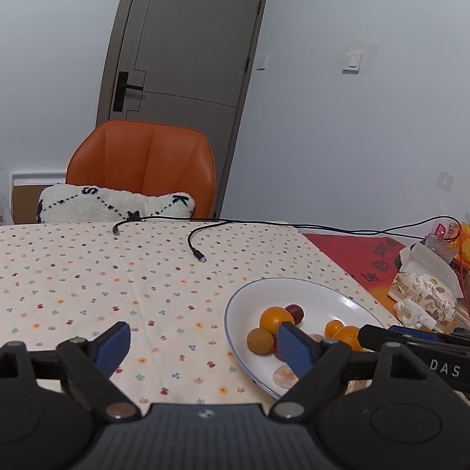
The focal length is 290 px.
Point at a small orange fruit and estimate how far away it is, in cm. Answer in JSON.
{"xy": [273, 316], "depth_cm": 29.4}
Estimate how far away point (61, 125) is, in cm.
134.3
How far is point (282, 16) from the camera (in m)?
1.20
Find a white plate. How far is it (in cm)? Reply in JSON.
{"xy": [323, 304], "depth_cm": 35.4}
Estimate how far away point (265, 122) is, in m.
1.48
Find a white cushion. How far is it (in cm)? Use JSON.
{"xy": [63, 202], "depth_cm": 75.1}
